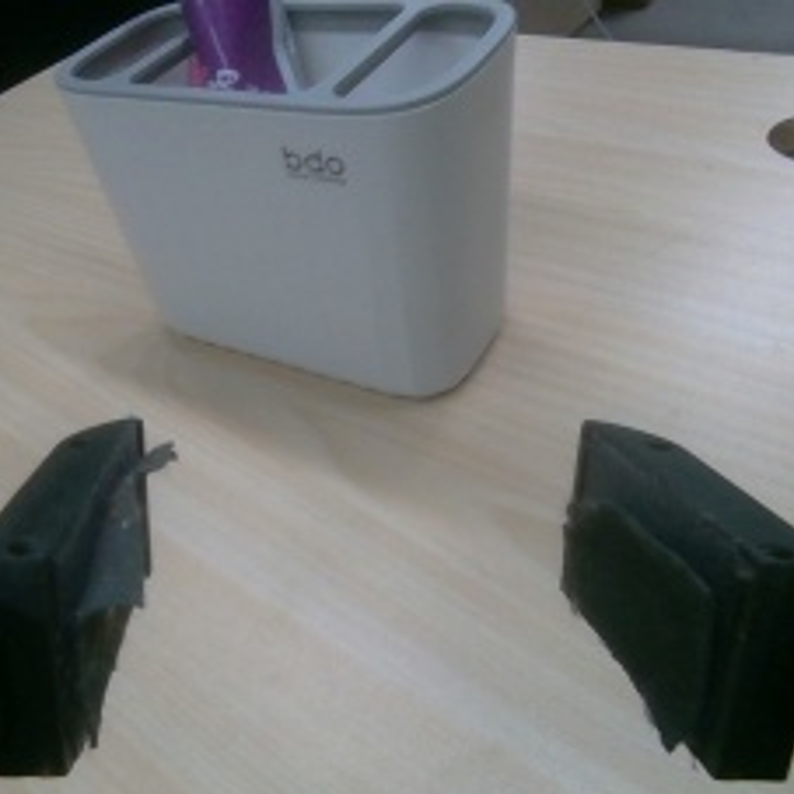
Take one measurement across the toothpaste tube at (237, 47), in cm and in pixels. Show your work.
Physical size ≈ 2.8 cm
Edge pixels: (194, 47), (274, 47)
Size in the image = 274 - 194 = 80 px
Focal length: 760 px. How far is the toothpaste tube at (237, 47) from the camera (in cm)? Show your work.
Depth = focal length * physical size / size in the image = 760 * 2.8 / 80 = 26.6 cm
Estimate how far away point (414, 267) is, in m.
0.23
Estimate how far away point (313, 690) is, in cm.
21.0
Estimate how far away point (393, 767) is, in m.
0.19
